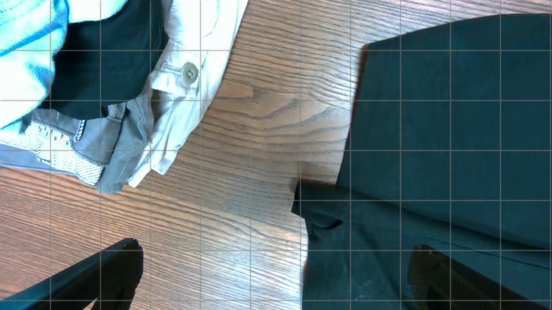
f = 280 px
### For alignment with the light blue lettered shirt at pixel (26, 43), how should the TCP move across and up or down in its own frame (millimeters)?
Left 113 millimeters / up 63 millimeters.

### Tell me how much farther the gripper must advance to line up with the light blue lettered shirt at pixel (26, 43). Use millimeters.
Roughly 64 millimeters.

